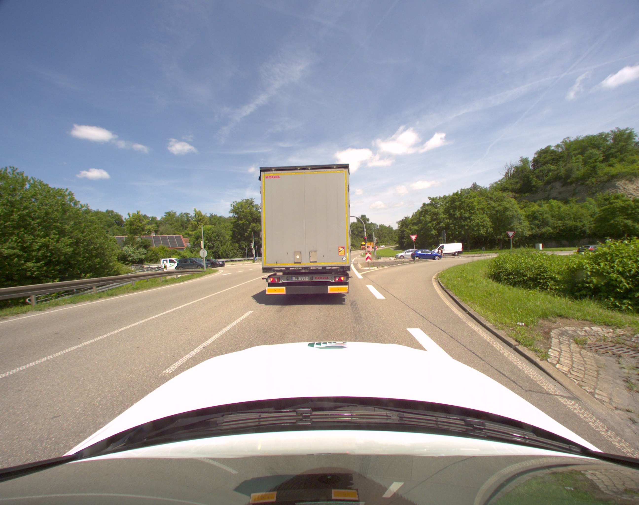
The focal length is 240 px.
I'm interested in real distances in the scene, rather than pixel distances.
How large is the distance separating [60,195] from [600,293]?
24927mm

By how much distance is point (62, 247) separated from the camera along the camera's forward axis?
1378cm

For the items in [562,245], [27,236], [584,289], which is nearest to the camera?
[584,289]

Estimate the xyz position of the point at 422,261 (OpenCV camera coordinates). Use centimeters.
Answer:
(1131, 114, 2736)

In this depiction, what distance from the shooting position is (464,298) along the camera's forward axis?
654cm

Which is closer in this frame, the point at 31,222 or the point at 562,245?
the point at 31,222

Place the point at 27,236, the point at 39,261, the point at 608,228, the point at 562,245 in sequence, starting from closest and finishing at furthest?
the point at 27,236 → the point at 39,261 → the point at 608,228 → the point at 562,245

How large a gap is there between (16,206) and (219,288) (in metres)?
13.3

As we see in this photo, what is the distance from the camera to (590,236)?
51.1 meters

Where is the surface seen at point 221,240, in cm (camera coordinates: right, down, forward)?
(-2683, -279, 6224)

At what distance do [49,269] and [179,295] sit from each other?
11888 mm

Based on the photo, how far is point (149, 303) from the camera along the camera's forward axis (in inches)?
310

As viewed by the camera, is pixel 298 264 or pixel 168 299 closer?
pixel 298 264

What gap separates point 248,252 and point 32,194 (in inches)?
1679

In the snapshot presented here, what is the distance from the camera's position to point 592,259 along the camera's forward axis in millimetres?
5762

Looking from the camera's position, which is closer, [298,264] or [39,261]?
[298,264]

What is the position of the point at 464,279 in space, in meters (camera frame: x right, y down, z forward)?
(5.66, 1.15, 9.63)

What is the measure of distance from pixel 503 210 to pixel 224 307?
54.8 meters

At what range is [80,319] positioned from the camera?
6.00m

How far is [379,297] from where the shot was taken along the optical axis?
7.74 meters

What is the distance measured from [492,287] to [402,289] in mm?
2897

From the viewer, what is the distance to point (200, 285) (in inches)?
495

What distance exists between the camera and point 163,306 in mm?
7145
